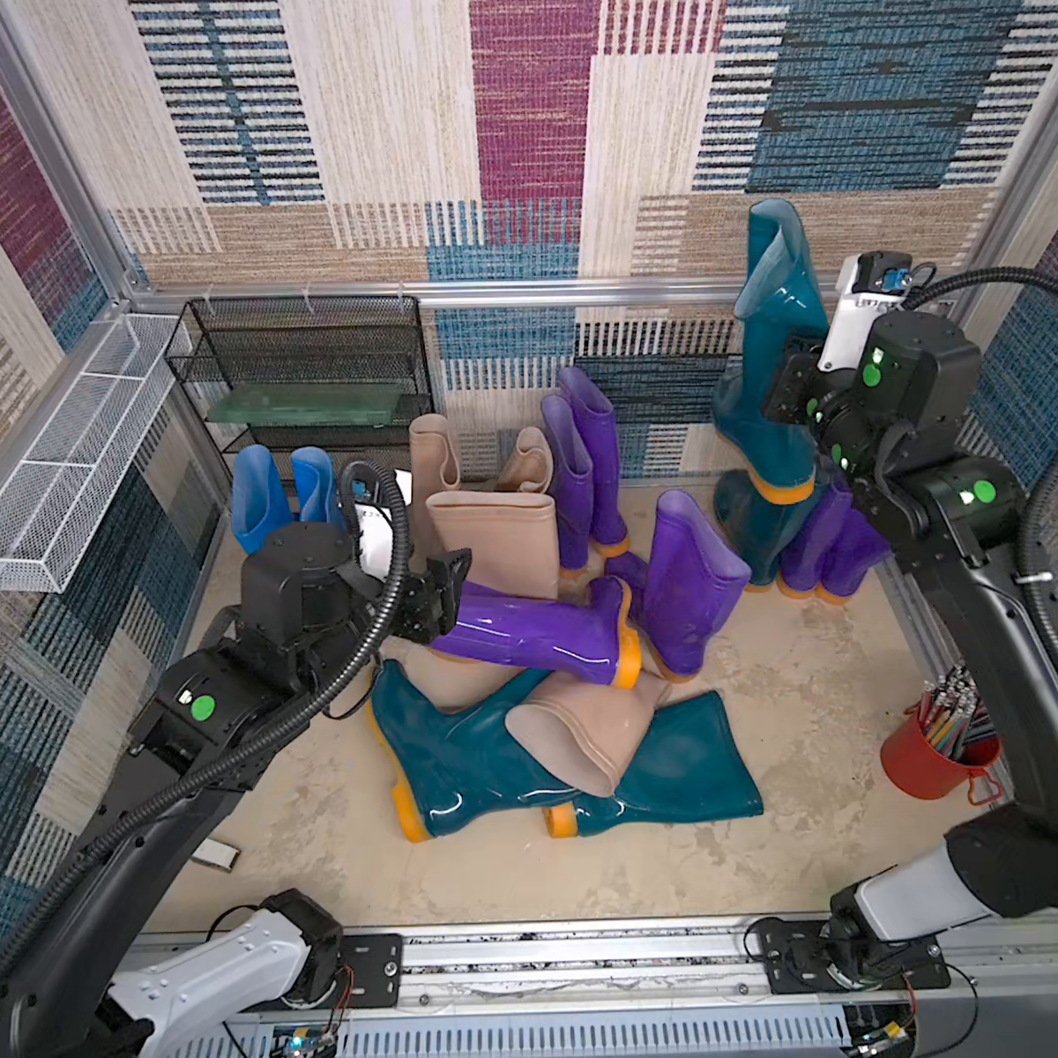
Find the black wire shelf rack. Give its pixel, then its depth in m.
(346, 377), 1.095 m
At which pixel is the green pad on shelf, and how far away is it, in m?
(257, 403), 1.000 m
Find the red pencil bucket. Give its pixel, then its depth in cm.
(905, 749), 91.6 cm
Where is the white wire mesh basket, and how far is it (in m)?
(36, 527), 0.723 m
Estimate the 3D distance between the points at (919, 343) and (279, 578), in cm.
43.4
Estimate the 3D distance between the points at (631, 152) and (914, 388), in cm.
55.9
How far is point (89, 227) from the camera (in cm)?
85.7
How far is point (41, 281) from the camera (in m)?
0.801
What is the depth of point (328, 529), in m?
0.460
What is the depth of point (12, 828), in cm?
74.0
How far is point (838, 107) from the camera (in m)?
0.794
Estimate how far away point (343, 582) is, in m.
0.437
